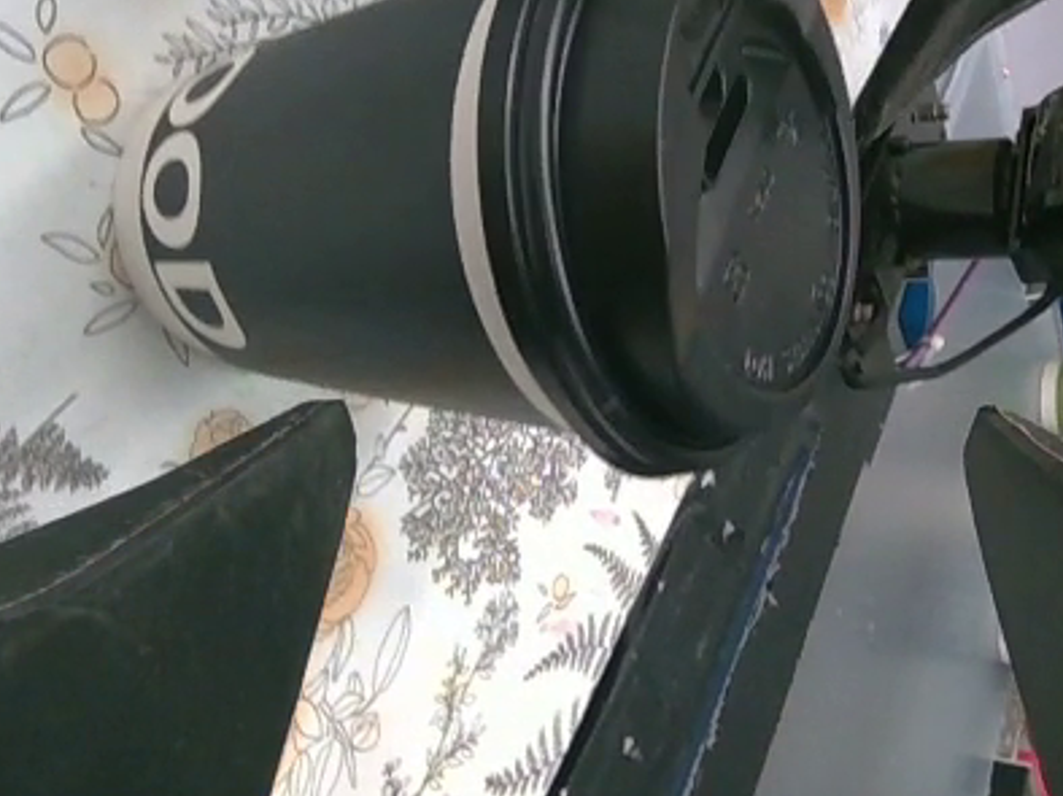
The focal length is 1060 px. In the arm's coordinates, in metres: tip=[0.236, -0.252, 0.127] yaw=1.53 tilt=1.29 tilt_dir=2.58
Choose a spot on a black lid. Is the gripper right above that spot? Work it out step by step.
Black lid: pixel (694, 149)
Going straight down, the gripper lands at: (659, 429)
Gap right in the image ≈ -0.013 m, ignoring height (the point only appears right of the landing spot because of the viewpoint)
Gap up in the image ≈ 0.035 m
Image right, in the arm's axes = (cos(yaw), sin(yaw)) = (cos(1.53), sin(1.53)) = (0.041, 0.999)
Image up, in the arm's axes = (-sin(yaw), cos(yaw)) = (-0.999, 0.041)
Move = gap right · image right + gap up · image up = -0.013 · (0.041, 0.999) + 0.035 · (-0.999, 0.041) = (-0.035, -0.012) m
Target = tip + move = (0.236, -0.252) + (-0.035, -0.012) = (0.201, -0.264) m
Length of the move = √((-0.035)² + (-0.012)²) = 0.037 m
Lined up (within 0.02 m)? 0.037 ≥ 0.02, so no
